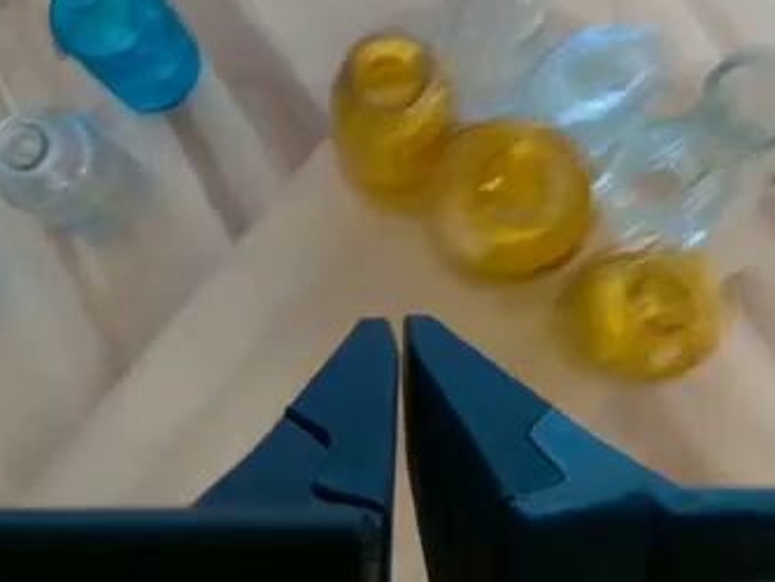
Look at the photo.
Quick check: width of the yellow vase located at 508,210?
=> Around 65 mm across.
What's the range from the camera to the yellow vase located at 508,210?
=> The camera is 303 mm from the yellow vase located at 508,210.
